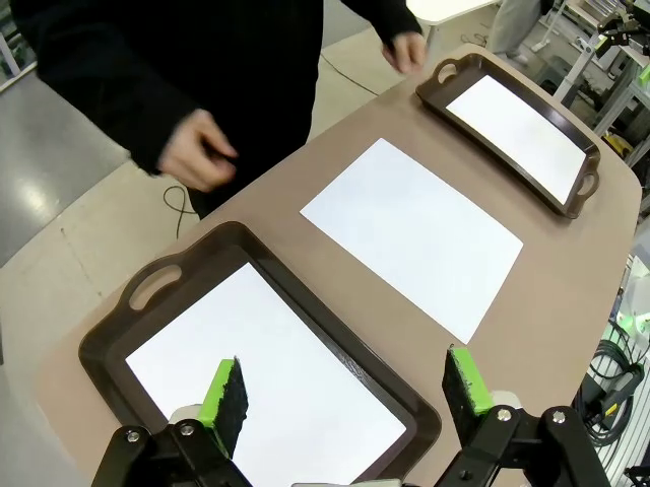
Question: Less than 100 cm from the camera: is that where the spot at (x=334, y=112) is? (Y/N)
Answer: N

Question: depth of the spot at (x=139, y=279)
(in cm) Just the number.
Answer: 42.9

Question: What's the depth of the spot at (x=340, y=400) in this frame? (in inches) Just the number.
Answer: 16.5

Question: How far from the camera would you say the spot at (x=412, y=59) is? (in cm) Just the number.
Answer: 56.5

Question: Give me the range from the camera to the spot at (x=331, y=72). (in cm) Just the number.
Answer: 194.2

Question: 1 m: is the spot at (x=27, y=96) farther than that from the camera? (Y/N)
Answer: Y

